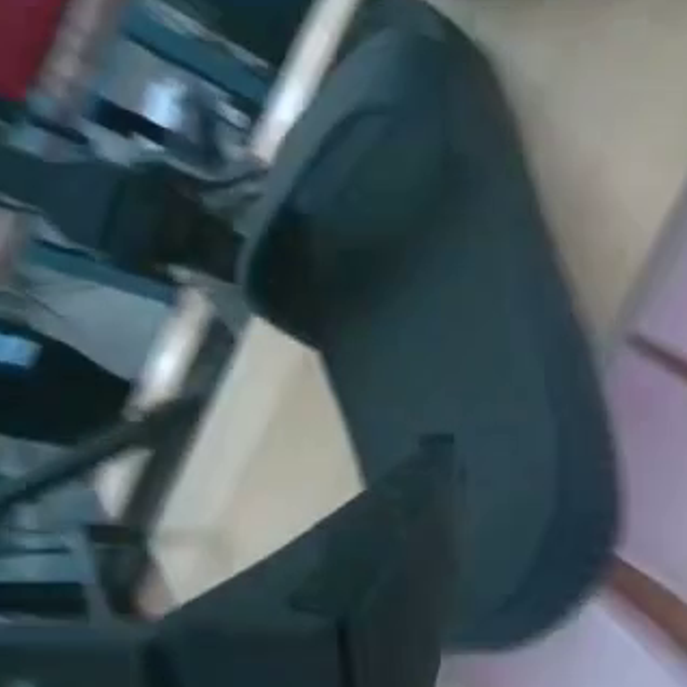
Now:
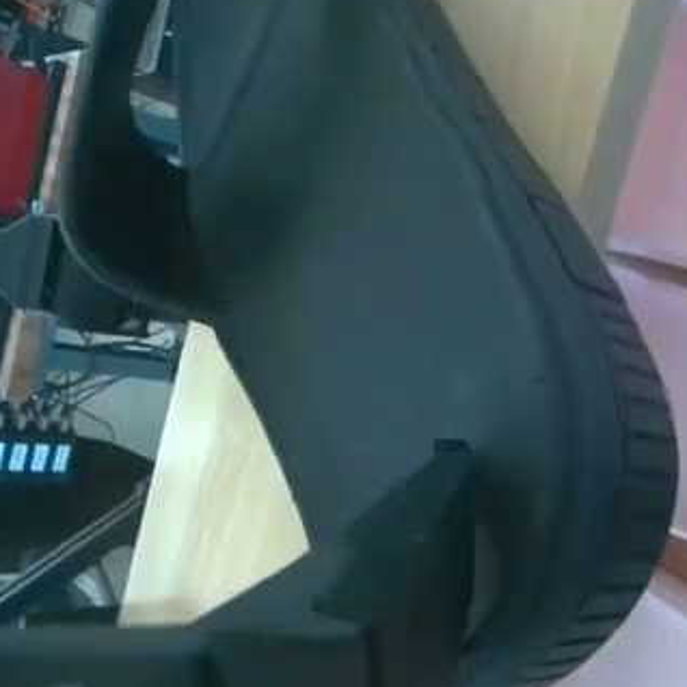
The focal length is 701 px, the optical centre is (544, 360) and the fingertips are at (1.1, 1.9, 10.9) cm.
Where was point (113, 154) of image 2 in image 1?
[279, 234]
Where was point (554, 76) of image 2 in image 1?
[609, 231]
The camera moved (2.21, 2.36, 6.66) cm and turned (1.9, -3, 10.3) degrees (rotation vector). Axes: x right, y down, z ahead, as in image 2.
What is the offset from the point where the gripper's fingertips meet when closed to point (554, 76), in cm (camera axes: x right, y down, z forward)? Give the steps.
Match in image 1: (609, 231)
Lens distortion: small
Without the rotation = (609, 231) rotated by (-1.9, 3, -10.3) degrees = (623, 241)
Shift in y = 241 − 76 = 165 px
Pixels from centre = 241 − 360 = -119 px
Depth = (focal length × move down − pixels from centre × move ahead) / shift = (701 × 2.36 − (-119) × 6.66) / 165 = (1654.36 − (-792.54)) / 165 = 2446.9 / 165 = 14.8 cm
Right of the camera = (x − centre x) × depth / focal length = (554 − 544) × 14.8 / 701 = 0.2 cm
Down from the camera = (y − centre y) × depth / focal length = (76 − 360) × 14.8 / 701 = -6.0 cm
From the fingertips = (right, down, depth) − fingertips = (0.2, -6.0, 14.8) − (1.1, 1.9, 10.9) = (-0.9, -7.9, 3.9) cm
Is that point where the fingertips would close? no
